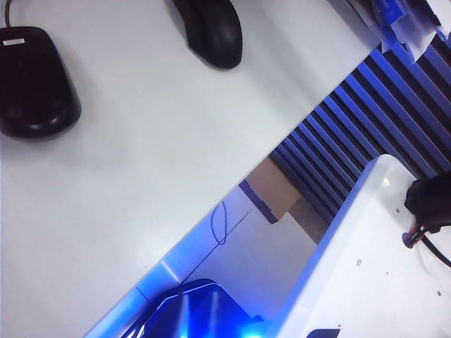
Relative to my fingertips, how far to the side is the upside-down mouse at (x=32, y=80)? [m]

Looks like 0.132 m left.

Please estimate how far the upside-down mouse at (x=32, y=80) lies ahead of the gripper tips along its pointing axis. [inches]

It's 6.3 in.

